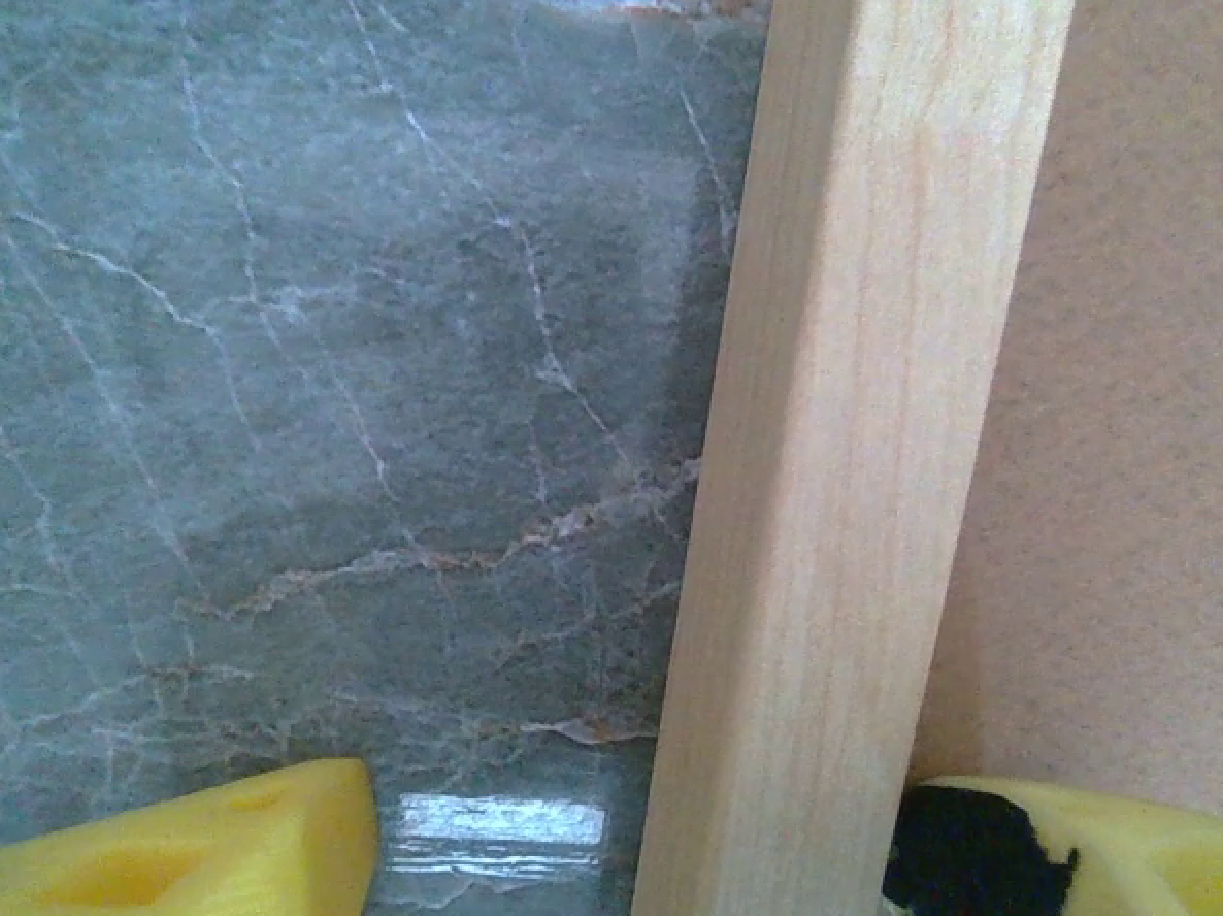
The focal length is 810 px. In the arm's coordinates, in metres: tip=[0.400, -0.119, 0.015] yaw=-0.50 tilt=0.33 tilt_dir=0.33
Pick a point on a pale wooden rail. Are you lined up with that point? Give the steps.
Pale wooden rail: at (904, 106)
Spot straight below the gripper: (660, 795)
Offset right in the picture ≈ 0.016 m
Offset up in the picture ≈ 0.069 m
Picture right, in the arm's axes = (cos(yaw), sin(yaw)) = (cos(-0.50), sin(-0.50)) = (0.878, -0.479)
Picture up, in the arm's axes = (-sin(yaw), cos(yaw)) = (0.479, 0.878)
Move = offset right × picture right + offset up × picture up = 0.016 × (0.878, -0.479) + 0.069 × (0.479, 0.878) = (0.047, 0.053) m
Goal = tip + move = (0.400, -0.119) + (0.047, 0.053) = (0.447, -0.066) m
Distance to move = √(0.047² + 0.053²) = 0.071 m
Lined up (within 0.02 m)? 0.071 ≥ 0.02, so no
